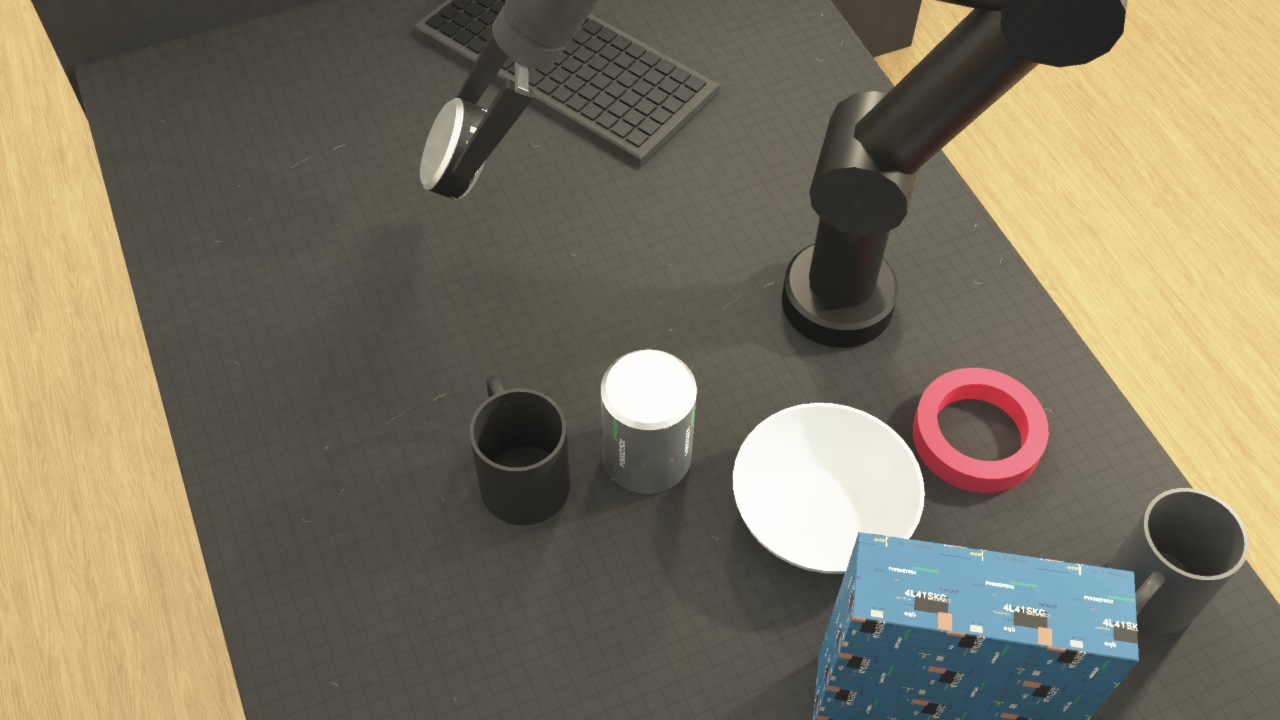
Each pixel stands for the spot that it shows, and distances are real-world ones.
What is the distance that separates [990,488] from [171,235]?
0.774m

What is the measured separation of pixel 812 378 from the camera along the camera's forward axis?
1.158 meters

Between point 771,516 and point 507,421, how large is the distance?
0.227 meters

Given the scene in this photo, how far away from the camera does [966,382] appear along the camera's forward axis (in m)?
1.128

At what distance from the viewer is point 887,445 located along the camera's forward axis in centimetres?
108.6

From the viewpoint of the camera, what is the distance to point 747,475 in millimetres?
1077

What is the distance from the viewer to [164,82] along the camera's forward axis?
1.353 meters

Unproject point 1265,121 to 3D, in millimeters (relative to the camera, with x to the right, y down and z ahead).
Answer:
(1151, -439, 2441)

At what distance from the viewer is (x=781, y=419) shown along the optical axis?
109.1 centimetres

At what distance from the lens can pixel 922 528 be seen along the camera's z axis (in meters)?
1.077

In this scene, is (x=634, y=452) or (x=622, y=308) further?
(x=622, y=308)

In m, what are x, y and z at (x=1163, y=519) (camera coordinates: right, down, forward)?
(0.404, 0.123, 1.024)

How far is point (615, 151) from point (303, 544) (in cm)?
49.2

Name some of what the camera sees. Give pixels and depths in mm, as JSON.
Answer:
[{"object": "box", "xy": [972, 635], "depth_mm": 803}]

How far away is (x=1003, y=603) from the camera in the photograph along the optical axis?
2.672 feet

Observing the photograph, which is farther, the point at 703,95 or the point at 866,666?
the point at 703,95

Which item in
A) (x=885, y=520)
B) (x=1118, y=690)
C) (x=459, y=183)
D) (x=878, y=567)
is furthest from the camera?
(x=459, y=183)

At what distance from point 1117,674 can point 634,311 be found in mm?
539
